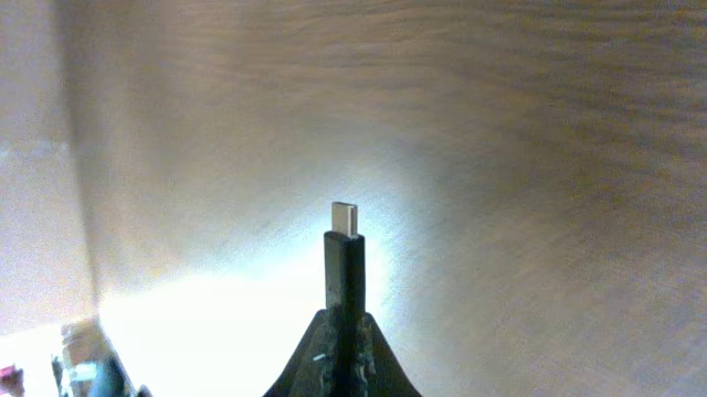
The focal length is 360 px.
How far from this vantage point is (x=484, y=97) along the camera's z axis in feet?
0.388

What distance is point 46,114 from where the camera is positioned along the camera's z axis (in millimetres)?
679

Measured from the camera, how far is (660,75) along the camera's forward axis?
0.286ft

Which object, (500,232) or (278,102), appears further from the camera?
(278,102)

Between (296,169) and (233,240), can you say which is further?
(233,240)

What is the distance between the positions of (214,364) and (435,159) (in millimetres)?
305

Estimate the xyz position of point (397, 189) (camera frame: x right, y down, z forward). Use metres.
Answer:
(0.019, -0.003, 0.150)

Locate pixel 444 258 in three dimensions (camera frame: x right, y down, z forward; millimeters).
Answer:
(36, 24, 138)

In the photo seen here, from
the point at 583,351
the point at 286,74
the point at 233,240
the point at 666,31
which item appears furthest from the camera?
the point at 233,240

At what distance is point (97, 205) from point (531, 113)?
0.705 meters

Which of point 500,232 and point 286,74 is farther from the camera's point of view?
point 286,74

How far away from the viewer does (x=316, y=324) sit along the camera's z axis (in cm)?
8.7

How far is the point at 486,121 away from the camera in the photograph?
119 mm

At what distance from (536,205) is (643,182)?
2.7 centimetres

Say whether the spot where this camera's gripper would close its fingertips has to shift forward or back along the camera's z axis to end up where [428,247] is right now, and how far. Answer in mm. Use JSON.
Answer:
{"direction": "forward", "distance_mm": 48}

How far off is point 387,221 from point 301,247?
68 mm

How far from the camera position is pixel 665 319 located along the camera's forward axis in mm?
93

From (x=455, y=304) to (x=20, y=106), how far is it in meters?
0.850

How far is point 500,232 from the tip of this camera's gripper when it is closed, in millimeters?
62

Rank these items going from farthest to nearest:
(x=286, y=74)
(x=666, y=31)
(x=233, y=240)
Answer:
(x=233, y=240) → (x=286, y=74) → (x=666, y=31)

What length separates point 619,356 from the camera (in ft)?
0.334

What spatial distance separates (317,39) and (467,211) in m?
0.107

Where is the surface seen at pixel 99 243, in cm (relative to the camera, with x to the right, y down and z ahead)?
(-45.8, 8.4, 65.0)

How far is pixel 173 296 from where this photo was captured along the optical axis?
388mm

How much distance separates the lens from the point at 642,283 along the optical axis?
3.77 inches

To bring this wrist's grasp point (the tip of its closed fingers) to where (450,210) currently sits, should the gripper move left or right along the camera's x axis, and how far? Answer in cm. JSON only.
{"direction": "right", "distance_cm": 3.7}

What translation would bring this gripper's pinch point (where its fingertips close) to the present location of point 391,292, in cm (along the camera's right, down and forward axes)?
(1.9, 0.8, 6.6)
